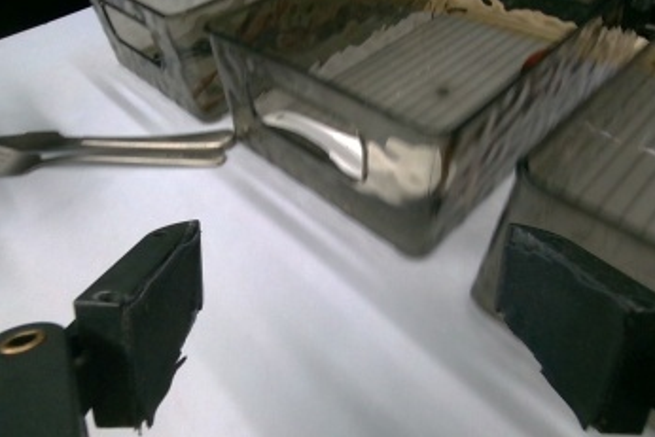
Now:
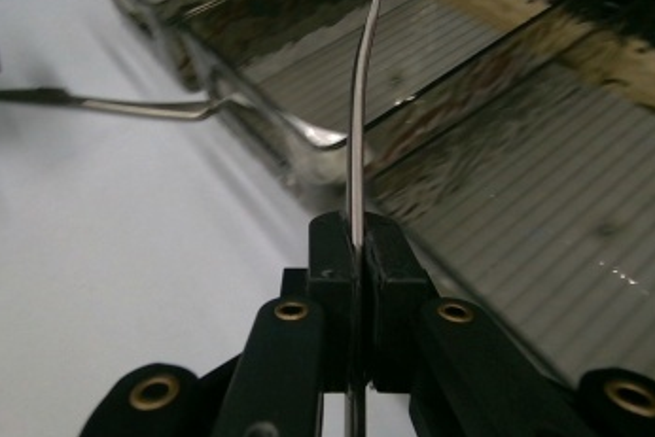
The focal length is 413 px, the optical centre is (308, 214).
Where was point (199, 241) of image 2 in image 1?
[248, 288]
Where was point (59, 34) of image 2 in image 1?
[49, 80]
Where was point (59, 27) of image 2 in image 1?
[49, 73]
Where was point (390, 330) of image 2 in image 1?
on the gripper
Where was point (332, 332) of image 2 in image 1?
on the gripper
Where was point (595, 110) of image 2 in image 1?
out of view
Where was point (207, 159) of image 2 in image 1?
[241, 191]
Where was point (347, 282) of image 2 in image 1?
on the gripper
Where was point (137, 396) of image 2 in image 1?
on the gripper
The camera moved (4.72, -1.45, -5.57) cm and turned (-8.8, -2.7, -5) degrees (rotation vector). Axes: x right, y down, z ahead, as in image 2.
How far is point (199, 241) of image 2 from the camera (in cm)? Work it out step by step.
In image 1: (248, 288)
Lens distortion: small
Without the rotation = (248, 288) rotated by (8.8, 2.7, 5) degrees = (265, 219)
Disparity in x = 265 − 199 = 66 px
Pixels from centre = 265 − 308 = -43 px
Depth = (focal length × move right − pixels from centre × move ahead) ÷ disparity = (413 × 4.72 − (-43) × (-5.57)) ÷ 66 = (1949.36 − 239.51) ÷ 66 = 1709.85 ÷ 66 = 25.9 cm
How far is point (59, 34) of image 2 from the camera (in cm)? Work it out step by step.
In image 1: (49, 80)
Lens distortion: small
Without the rotation = (49, 80) rotated by (8.8, 2.7, 5) degrees = (75, -12)
Disparity in y = -12 − 34 = -46 px
Pixels from centre = -12 − 214 = -226 px
Depth = (focal length × move down − pixels from centre × move ahead) ÷ disparity = (413 × (-1.45) − (-226) × (-5.57)) ÷ (-46) = (-598.85 − 1258.82) ÷ (-46) = -1857.67 ÷ (-46) = 40.4 cm
